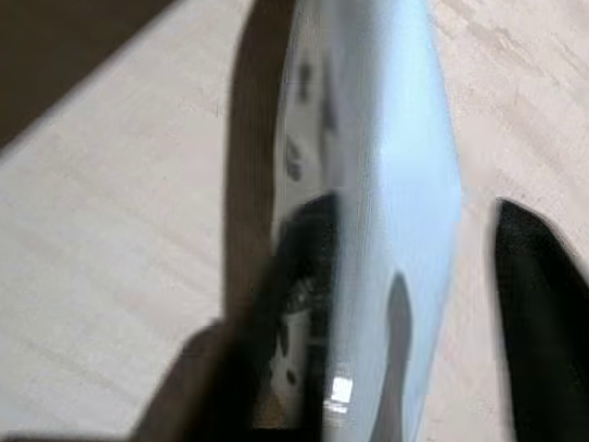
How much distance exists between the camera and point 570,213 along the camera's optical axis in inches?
10.13

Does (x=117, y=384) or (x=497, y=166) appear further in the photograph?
(x=497, y=166)

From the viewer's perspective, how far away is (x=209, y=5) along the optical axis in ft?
0.81

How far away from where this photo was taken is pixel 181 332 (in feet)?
0.67

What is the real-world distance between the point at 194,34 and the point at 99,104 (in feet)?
0.14

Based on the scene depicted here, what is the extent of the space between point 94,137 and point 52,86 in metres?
0.02

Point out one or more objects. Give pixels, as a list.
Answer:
- bag (373,112)

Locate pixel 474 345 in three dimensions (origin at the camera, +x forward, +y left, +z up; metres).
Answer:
(0.229, -0.060, -0.042)

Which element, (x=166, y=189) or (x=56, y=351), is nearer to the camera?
(x=56, y=351)

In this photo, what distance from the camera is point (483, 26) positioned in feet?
0.91

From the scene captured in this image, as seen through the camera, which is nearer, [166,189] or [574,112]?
[166,189]

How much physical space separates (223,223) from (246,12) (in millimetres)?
79

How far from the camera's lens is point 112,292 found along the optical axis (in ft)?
0.67

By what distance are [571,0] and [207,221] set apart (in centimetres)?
19.0

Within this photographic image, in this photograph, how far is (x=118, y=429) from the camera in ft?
0.63

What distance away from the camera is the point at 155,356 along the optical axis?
0.20m

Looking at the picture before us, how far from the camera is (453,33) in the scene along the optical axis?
272 millimetres

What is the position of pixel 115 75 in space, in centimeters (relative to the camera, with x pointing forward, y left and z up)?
(22.8, 5.6, 4.5)
